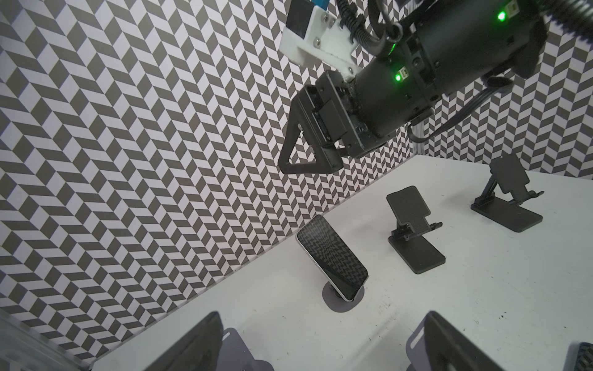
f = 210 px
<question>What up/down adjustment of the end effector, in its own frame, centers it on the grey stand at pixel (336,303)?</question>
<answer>down 26.1 cm</answer>
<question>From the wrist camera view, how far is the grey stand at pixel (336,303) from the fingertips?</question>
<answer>~33.7 cm</answer>
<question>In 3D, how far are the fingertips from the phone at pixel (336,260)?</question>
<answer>~28.1 cm</answer>
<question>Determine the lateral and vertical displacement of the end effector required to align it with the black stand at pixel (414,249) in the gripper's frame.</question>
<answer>right 21.3 cm, then down 20.3 cm</answer>
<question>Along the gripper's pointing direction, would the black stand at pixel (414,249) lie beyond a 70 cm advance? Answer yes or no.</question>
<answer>no</answer>
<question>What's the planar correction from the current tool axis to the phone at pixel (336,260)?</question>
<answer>right 3.9 cm, then down 17.0 cm</answer>
